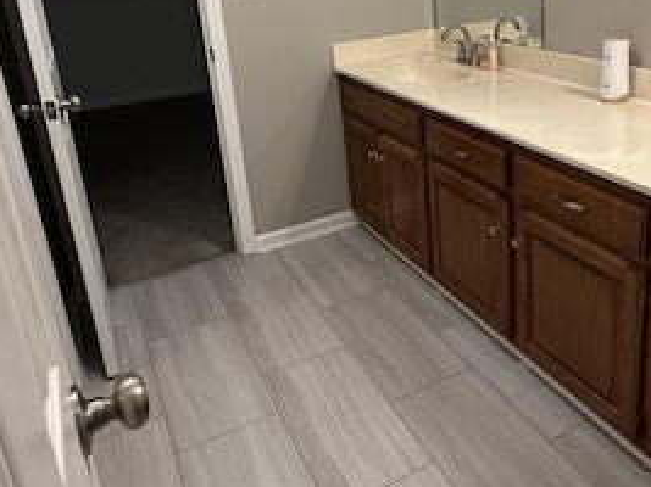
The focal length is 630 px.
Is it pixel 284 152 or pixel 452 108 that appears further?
pixel 284 152

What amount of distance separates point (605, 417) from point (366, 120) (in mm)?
1497

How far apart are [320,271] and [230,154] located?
0.65 meters

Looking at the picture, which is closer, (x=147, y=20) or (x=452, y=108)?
(x=452, y=108)

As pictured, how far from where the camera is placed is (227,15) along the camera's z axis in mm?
2567

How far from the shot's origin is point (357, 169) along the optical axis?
9.59 ft

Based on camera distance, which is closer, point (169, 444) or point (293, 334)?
point (169, 444)

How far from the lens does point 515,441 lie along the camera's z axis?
1811 millimetres

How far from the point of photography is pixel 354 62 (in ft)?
9.26

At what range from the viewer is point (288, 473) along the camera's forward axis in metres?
1.87

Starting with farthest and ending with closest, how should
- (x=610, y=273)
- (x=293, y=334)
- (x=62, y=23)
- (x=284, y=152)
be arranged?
(x=62, y=23) → (x=284, y=152) → (x=293, y=334) → (x=610, y=273)

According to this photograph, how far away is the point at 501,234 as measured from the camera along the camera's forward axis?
1905mm

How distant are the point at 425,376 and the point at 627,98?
1.13 meters

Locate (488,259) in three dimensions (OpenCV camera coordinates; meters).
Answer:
(0.54, 0.04, 2.02)

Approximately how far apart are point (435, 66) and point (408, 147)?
0.55 metres

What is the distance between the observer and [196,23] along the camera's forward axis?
18.7 feet

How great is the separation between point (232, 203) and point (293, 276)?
17.4 inches

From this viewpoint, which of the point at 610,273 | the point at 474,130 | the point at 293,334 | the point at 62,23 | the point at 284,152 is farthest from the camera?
the point at 62,23

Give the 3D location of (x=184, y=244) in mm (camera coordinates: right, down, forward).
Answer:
(-638, -29, 3159)

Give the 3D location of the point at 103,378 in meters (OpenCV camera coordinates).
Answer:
(-0.71, 0.41, 2.36)

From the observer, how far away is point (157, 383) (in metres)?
2.28

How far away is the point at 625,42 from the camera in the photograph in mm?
1818

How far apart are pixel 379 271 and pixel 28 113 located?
1449 mm
